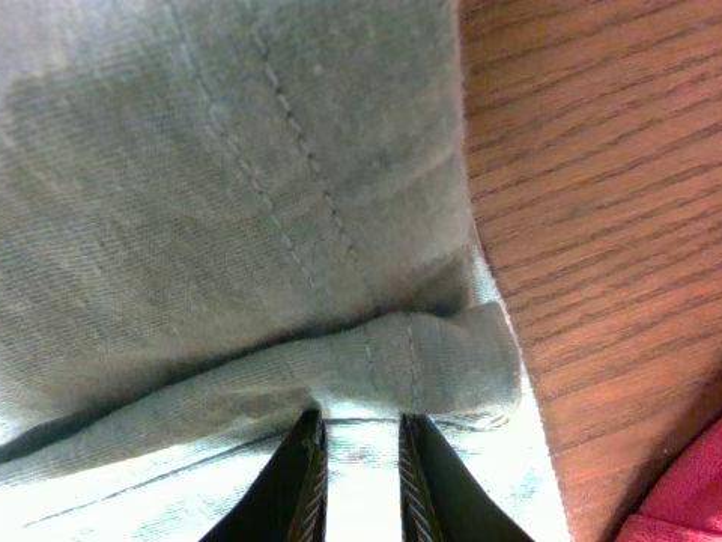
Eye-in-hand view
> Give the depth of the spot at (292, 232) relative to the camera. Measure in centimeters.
~8.1 cm
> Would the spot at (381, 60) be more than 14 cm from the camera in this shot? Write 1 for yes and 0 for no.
0
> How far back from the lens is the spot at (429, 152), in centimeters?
~8.0 cm
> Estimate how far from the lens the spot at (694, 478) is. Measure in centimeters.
~12.1 cm
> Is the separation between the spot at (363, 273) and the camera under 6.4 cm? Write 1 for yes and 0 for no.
0
